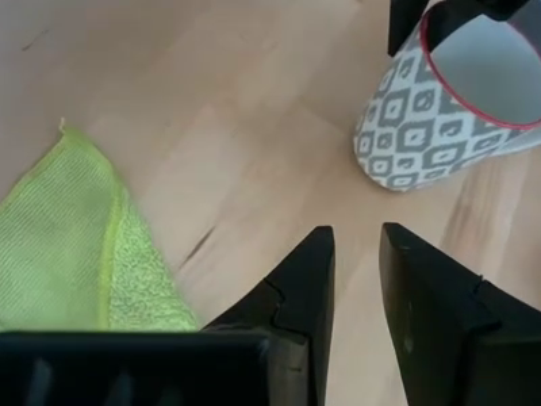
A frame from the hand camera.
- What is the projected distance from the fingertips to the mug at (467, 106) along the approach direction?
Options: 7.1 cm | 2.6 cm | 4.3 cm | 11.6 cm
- 11.6 cm
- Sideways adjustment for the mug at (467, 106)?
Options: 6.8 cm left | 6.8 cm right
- 6.8 cm right
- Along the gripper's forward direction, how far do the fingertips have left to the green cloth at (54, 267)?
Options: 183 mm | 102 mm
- 102 mm
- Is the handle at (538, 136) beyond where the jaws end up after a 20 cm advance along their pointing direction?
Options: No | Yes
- No
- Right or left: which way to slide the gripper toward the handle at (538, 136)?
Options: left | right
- right
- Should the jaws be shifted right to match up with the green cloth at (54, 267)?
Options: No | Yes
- No
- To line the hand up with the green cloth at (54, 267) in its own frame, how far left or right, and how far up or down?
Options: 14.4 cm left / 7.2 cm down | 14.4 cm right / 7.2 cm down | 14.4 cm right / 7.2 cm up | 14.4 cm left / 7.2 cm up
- 14.4 cm left / 7.2 cm down
